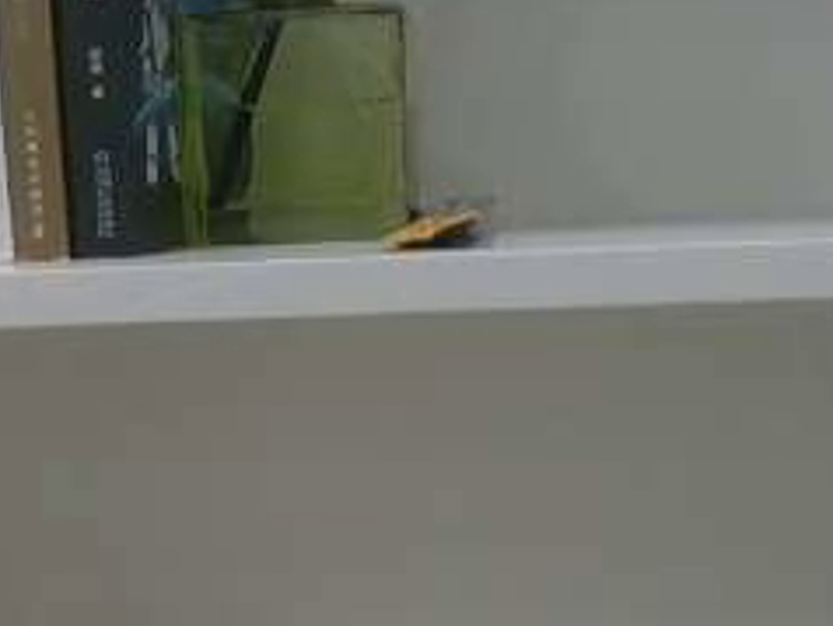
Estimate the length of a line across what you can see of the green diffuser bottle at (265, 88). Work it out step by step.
Actual size ≈ 8.6 cm
Opposite edges: (184, 91), (404, 85)
Size in pixels = sqrt((404 - 184)^2 + (91 - 85)^2) = 220 px
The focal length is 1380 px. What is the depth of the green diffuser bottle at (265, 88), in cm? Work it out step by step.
Depth = focal length * actual size / size in pixels = 1380 * 8.6 / 220 = 53.9 cm
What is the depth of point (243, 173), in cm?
54.0
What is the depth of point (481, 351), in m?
0.67
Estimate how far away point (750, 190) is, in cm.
64.3
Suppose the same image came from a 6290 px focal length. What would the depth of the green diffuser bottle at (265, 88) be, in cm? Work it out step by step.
Depth = focal length * actual size / size in pixels = 6290 * 8.6 / 220 = 245.9 cm
